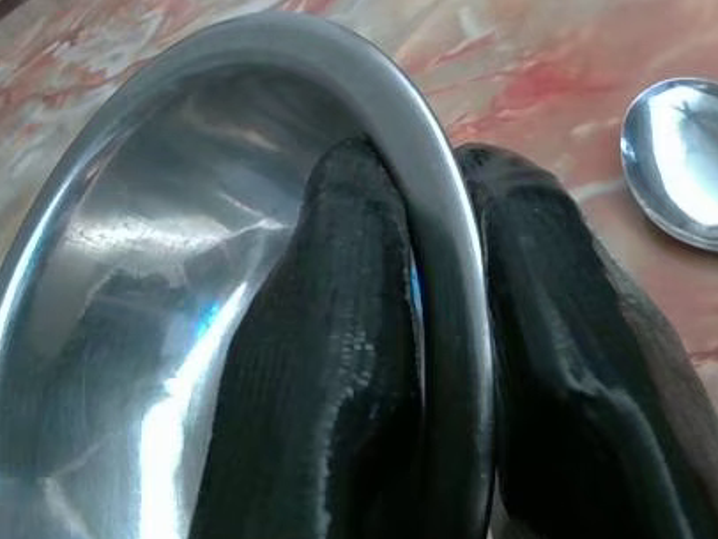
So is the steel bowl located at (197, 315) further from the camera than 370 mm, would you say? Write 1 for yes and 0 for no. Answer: 0
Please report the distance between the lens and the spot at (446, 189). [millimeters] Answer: 75 mm
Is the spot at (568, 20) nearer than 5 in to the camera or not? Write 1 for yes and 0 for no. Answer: 0
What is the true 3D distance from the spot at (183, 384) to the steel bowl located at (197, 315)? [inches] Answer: 0.6 in
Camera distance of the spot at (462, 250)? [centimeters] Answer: 7.1 cm
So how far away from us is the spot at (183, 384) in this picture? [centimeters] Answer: 15.5 cm
